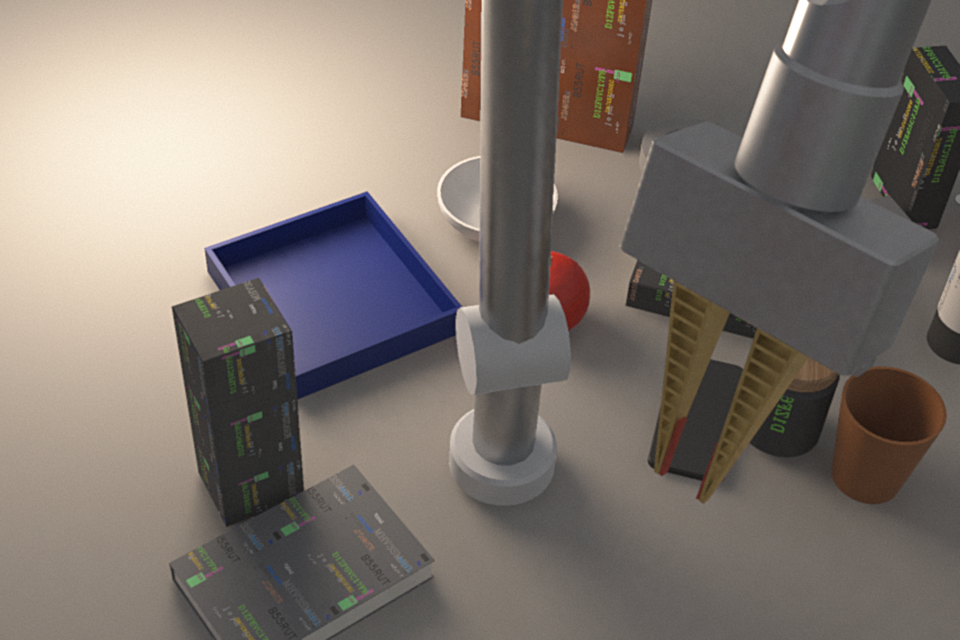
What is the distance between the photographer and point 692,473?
1237mm

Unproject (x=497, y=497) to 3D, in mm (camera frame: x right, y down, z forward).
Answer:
(15, 154, 1200)

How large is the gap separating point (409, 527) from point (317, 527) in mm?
83

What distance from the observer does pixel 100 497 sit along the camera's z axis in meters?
1.200

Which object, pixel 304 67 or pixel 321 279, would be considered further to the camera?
pixel 304 67

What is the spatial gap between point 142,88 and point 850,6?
45.58 inches

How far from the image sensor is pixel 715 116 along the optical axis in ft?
5.312

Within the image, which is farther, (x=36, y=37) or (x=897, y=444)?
(x=36, y=37)

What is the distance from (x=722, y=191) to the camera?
2.173 ft

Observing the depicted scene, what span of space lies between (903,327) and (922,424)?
198 millimetres

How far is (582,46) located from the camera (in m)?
1.481

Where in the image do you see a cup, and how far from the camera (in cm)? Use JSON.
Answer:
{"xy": [890, 417], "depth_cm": 124.0}

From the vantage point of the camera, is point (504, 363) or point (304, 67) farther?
point (304, 67)

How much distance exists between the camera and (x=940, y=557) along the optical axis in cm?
119.5

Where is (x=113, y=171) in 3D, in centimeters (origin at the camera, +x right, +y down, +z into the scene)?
(-39.7, -16.1, 150.2)

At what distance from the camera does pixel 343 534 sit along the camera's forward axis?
1.154 m

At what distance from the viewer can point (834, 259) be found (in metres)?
0.635

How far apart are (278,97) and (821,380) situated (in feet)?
2.425

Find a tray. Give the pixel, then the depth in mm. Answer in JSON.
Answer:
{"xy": [341, 288], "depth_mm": 1388}
